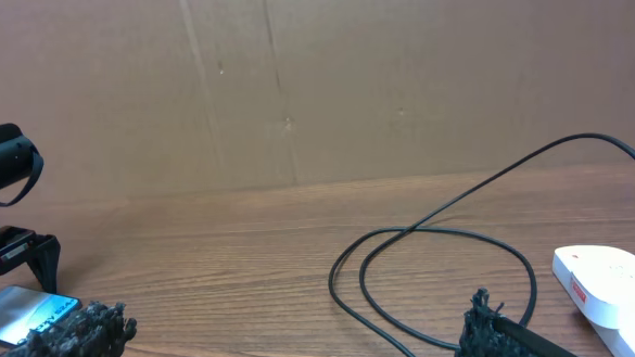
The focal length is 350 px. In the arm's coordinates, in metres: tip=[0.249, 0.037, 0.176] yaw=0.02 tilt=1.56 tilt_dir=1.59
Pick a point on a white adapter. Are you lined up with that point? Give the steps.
White adapter: pixel (598, 271)
Where the gripper would land if it went straight down: below the image
Offset right in the image: about 0.217 m
Offset up in the image: about 0.155 m
Image right, in the arm's axes = (cos(yaw), sin(yaw)) = (cos(0.02), sin(0.02)) = (1.000, 0.020)
Image up, in the arm's axes = (-sin(yaw), cos(yaw)) = (-0.020, 1.000)
Move = offset right * image right + offset up * image up = 0.217 * (1.000, 0.020) + 0.155 * (-0.020, 1.000) = (0.214, 0.159) m
Target = tip + move = (0.249, 0.037) + (0.214, 0.159) = (0.463, 0.196) m
Distance to move = sqrt(0.214^2 + 0.159^2) = 0.267 m
Lined up (within 0.02 m)? 0.267 >= 0.02, so no
